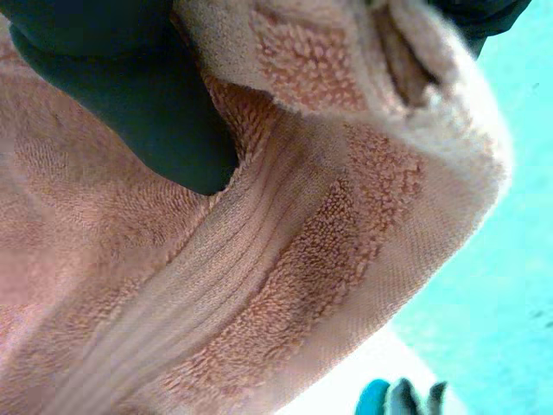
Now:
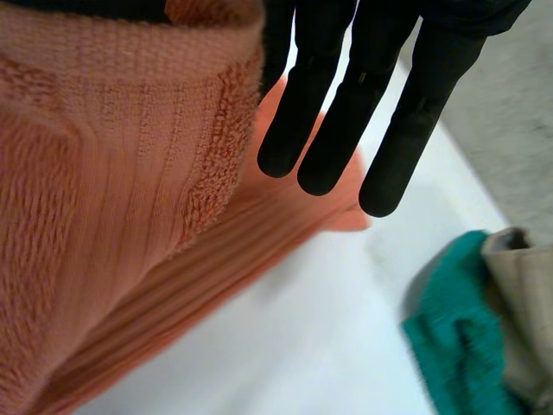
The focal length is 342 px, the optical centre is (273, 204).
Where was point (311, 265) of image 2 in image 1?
out of view
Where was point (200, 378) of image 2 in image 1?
out of view
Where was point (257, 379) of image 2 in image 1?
out of view
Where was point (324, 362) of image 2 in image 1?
out of view
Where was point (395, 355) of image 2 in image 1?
out of view
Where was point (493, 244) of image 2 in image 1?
[391, 406]
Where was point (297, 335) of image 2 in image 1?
out of view
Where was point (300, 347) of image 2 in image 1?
out of view
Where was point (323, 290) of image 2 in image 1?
out of view
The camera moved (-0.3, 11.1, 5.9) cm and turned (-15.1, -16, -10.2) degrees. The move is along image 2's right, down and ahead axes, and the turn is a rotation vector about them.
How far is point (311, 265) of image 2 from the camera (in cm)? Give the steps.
In image 1: out of view, so can't triangulate
Depth by eye ≈ 22.7 cm
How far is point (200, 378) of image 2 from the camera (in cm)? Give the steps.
In image 1: out of view, so can't triangulate
Depth by eye ≈ 15.9 cm
